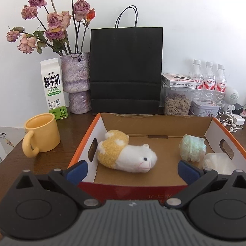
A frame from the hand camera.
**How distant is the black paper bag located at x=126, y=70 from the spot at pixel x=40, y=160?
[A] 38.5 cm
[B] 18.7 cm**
[A] 38.5 cm

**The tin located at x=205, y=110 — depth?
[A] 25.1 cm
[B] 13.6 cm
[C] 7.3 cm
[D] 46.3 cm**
[D] 46.3 cm

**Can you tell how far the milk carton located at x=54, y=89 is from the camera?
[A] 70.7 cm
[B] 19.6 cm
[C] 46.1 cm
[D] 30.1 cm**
[C] 46.1 cm

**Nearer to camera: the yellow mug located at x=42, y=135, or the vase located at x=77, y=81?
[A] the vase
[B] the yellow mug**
[B] the yellow mug

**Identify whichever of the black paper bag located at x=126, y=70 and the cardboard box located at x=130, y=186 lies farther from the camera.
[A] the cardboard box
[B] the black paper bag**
[B] the black paper bag

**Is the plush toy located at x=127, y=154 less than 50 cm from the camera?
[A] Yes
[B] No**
[A] Yes

